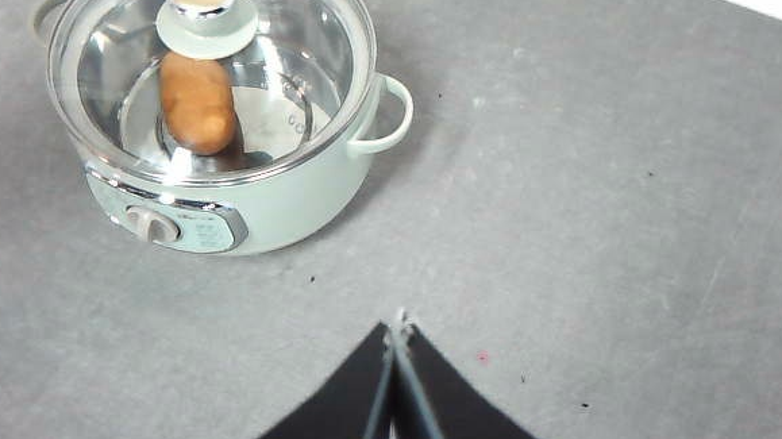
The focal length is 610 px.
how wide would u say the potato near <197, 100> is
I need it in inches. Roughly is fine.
2 inches
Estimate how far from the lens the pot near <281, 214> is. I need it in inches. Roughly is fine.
18 inches
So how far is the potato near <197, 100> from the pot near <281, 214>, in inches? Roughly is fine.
4 inches
